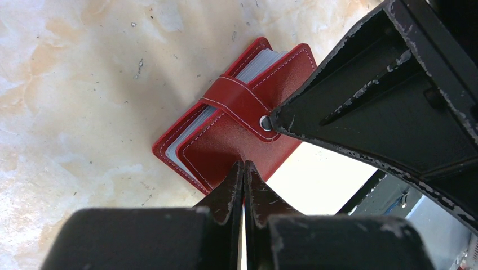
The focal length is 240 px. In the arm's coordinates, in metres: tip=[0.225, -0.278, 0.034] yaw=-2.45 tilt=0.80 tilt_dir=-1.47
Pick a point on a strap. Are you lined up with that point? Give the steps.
Strap: pixel (229, 95)
Going straight down, the gripper lands at: (223, 154)
Error right in the image: about -0.008 m (measured parallel to the ground, though from here the point appears right of the landing spot)
Error up in the image: about 0.043 m
Image right, in the arm's axes = (cos(yaw), sin(yaw)) = (cos(-2.45), sin(-2.45)) = (-0.770, -0.638)
Image up, in the arm's axes = (-sin(yaw), cos(yaw)) = (0.638, -0.770)
Move = error right * image right + error up * image up = -0.008 * (-0.770, -0.638) + 0.043 * (0.638, -0.770) = (0.034, -0.028) m
New position = tip + move = (0.225, -0.278) + (0.034, -0.028) = (0.259, -0.306) m
Distance to move = sqrt(0.034^2 + (-0.028)^2) = 0.044 m
Lined up (within 0.02 m)? 0.044 >= 0.02, so no
